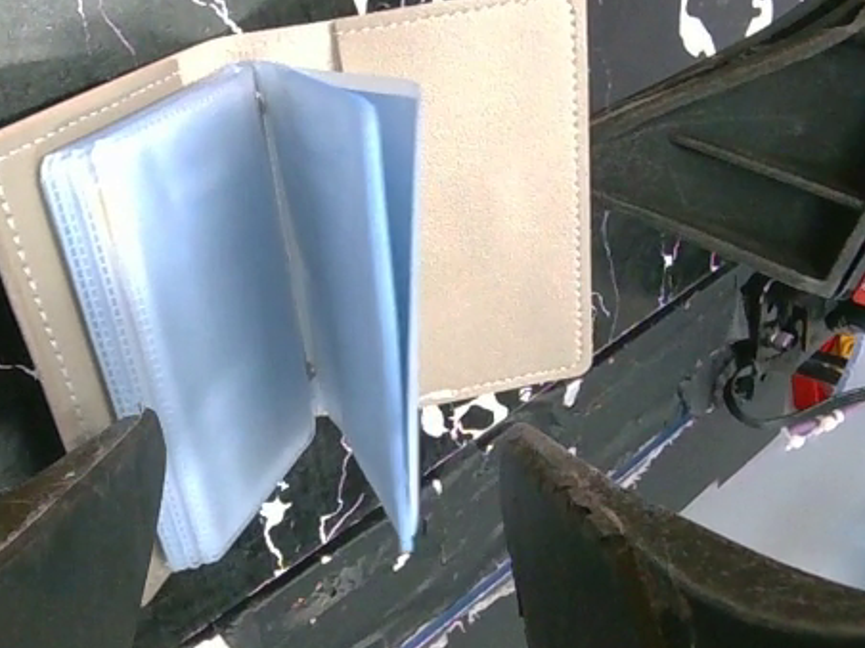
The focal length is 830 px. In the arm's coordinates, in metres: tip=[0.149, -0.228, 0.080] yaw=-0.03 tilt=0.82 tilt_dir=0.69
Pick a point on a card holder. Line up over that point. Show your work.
Card holder: at (230, 205)
Where the gripper would land: (233, 372)
Offset right in the picture ≈ 0.004 m
Offset up in the picture ≈ 0.034 m
Picture right, in the arm's axes = (cos(yaw), sin(yaw)) = (cos(-0.03), sin(-0.03)) = (1.000, -0.030)
Picture up, in the arm's axes = (-sin(yaw), cos(yaw)) = (0.030, 1.000)
Move = offset right · picture right + offset up · picture up = 0.004 · (1.000, -0.030) + 0.034 · (0.030, 1.000) = (0.005, 0.034) m
Goal = tip + move = (0.149, -0.228) + (0.005, 0.034) = (0.154, -0.194) m
Length of the move = √(0.005² + 0.034²) = 0.034 m
Already lined up (within 0.02 m)? 0.034 ≥ 0.02, so no
